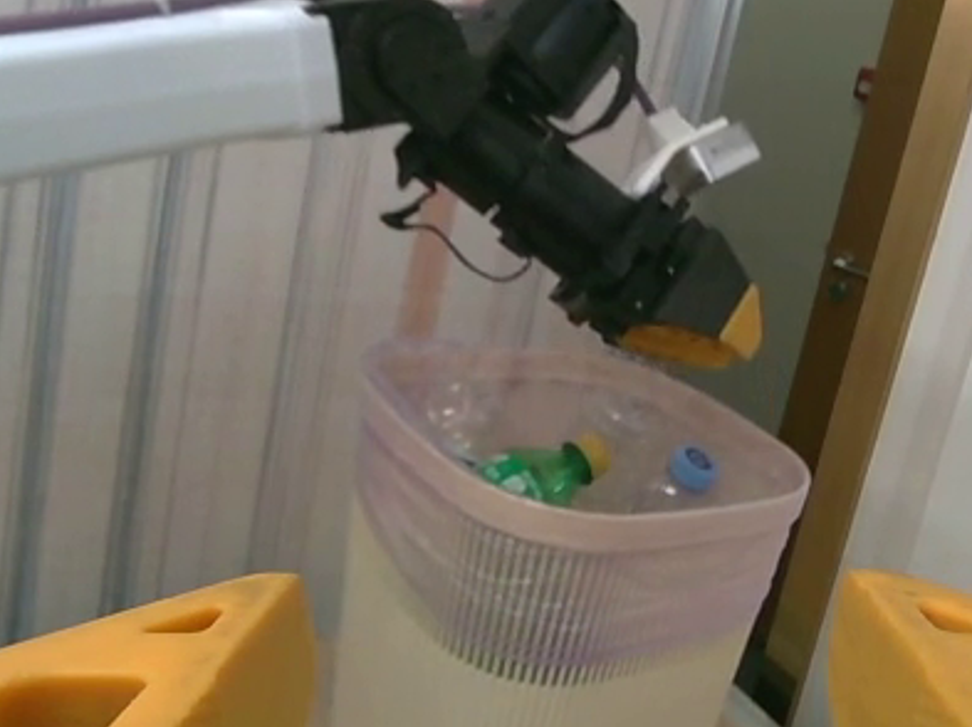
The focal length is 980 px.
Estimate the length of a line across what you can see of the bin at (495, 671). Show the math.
Physical size ≈ 24.2 cm
Edges: (344, 595), (745, 633)
Apparent size = √((745 − 344)² + (633 − 595)²) = 403 px
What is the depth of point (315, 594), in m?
0.897
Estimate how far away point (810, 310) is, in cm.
248.8
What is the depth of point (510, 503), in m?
0.483
